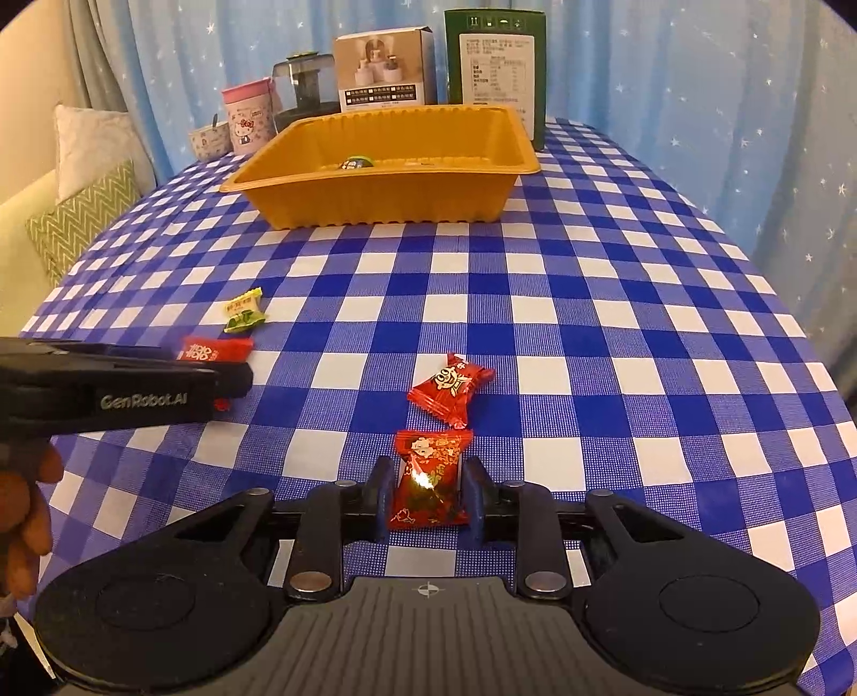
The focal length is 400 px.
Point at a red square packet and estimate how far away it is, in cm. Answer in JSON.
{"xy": [427, 496], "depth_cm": 13.5}
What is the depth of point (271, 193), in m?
0.305
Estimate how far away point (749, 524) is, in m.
0.134
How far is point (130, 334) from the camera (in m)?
0.263
